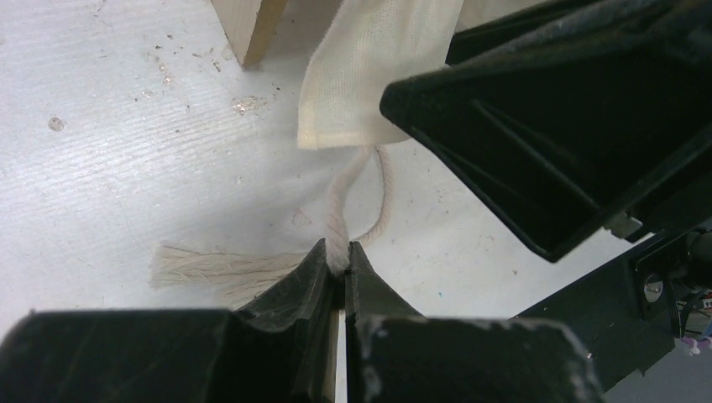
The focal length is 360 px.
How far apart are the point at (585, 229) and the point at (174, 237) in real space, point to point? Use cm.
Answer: 20.6 centimeters
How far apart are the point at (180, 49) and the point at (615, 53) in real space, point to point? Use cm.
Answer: 21.3 centimeters
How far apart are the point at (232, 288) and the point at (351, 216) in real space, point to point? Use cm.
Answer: 9.1 centimeters
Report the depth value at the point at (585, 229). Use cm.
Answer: 10.4 centimeters
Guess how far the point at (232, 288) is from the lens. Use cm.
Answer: 22.9 centimeters
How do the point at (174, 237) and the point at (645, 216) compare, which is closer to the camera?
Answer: The point at (645, 216)
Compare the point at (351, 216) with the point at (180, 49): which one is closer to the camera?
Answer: The point at (180, 49)
